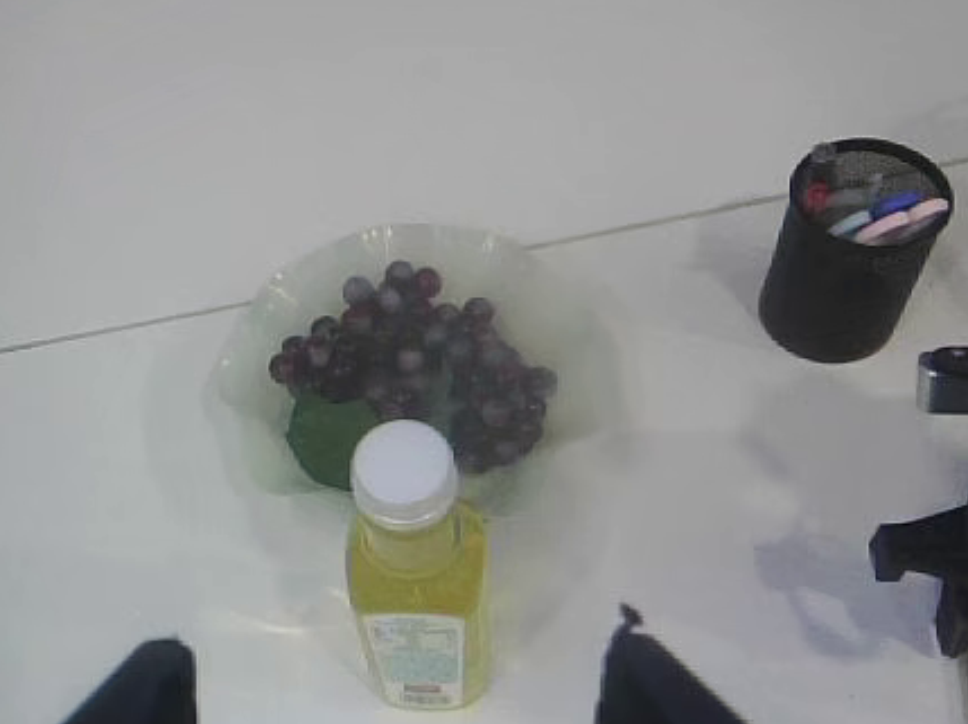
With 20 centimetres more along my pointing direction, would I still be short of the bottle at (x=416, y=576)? Yes
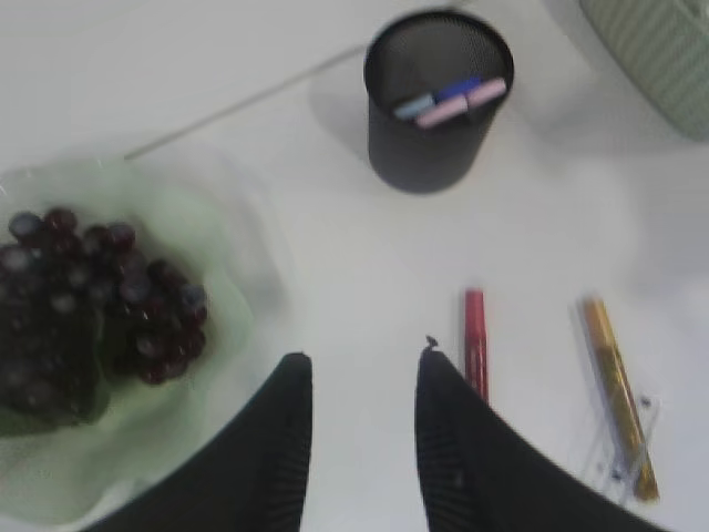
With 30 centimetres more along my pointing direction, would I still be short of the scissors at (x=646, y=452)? No
